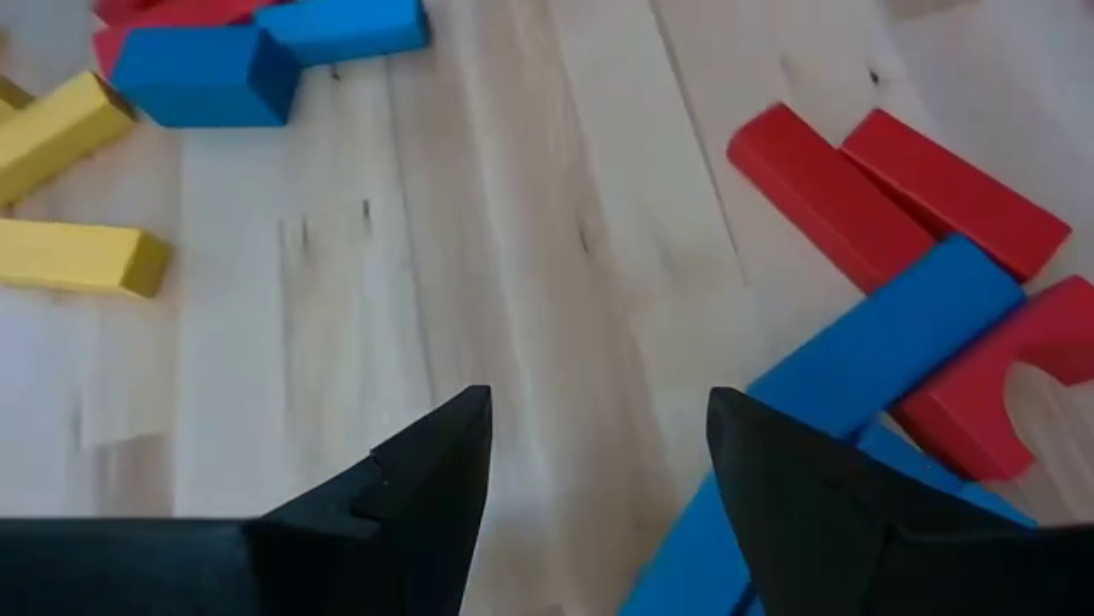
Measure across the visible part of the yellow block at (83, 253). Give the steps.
Physical size ≈ 2.6 cm
Edge pixels: (80, 289), (86, 226)
Apparent size = √((86 - 80)² + (289 - 226)²) = 63 px
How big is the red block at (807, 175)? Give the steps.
Physical size ≈ 7.5 cm
Edge pixels: (752, 120), (902, 270)
Apparent size = √((902 - 752)² + (270 - 120)²) = 212 px
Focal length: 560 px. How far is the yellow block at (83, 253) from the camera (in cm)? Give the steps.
Depth = focal length × physical size / apparent size = 560 × 2.6 / 63 = 23.1 cm
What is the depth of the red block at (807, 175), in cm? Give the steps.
Depth = focal length × physical size / apparent size = 560 × 7.5 / 212 = 19.8 cm
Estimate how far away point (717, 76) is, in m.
0.232
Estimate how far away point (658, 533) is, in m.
0.179
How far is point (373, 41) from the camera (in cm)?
24.4
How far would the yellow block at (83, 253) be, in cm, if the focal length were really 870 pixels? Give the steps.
Depth = focal length × physical size / apparent size = 870 × 2.6 / 63 = 35.9 cm
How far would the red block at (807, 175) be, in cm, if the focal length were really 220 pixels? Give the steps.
Depth = focal length × physical size / apparent size = 220 × 7.5 / 212 = 7.8 cm
